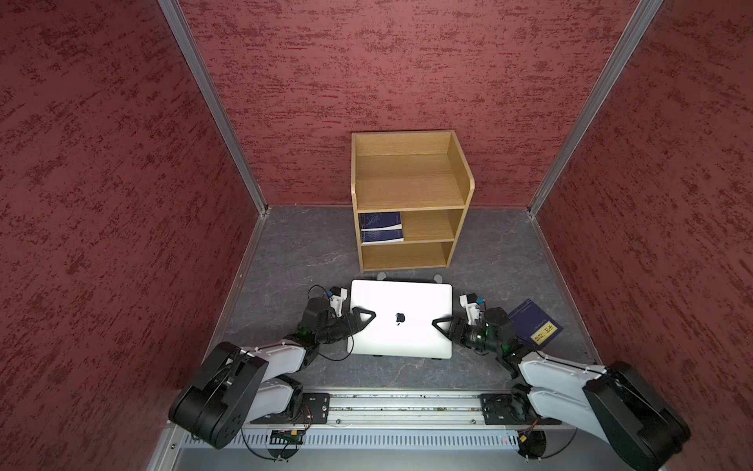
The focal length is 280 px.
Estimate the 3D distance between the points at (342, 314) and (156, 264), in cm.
47.5
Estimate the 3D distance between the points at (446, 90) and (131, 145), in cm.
83.2
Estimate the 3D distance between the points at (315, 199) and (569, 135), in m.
0.997
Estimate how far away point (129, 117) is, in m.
0.620
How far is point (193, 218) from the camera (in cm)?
83.0
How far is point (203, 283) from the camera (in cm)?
87.7
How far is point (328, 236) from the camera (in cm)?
113.8
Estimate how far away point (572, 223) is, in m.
1.029
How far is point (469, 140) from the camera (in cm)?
101.8
